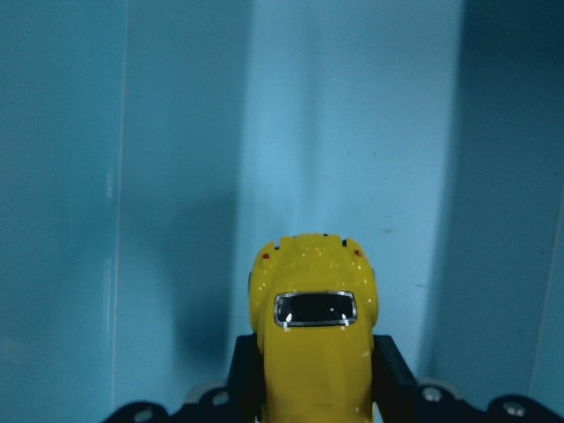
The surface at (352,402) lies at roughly 13.2 centimeters from the camera.
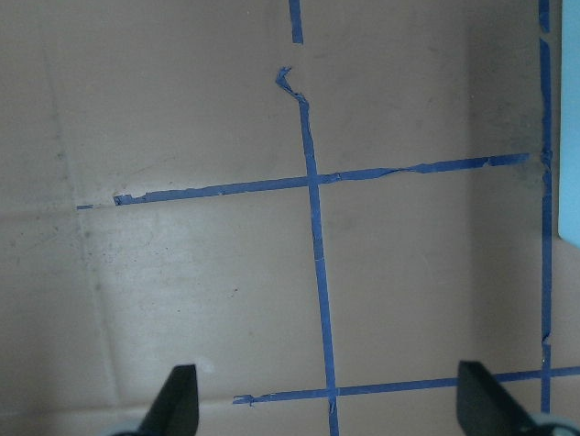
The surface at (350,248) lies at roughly 45.1 centimeters from the camera.
